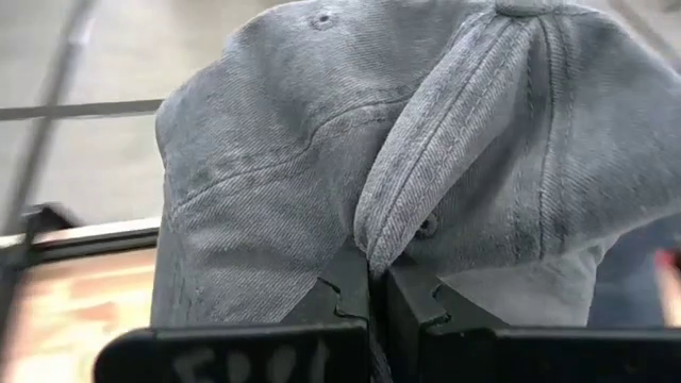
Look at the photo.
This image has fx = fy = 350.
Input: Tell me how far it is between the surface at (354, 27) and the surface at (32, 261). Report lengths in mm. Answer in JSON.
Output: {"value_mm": 488}
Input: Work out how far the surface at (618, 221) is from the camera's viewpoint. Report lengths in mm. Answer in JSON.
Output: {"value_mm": 98}
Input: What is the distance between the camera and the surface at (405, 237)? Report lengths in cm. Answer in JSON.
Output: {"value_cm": 8.8}
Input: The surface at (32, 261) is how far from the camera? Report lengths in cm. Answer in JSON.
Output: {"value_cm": 40.7}
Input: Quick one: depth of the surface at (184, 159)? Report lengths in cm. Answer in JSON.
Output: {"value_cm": 13.2}
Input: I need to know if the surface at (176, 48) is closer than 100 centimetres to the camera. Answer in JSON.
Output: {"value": false}
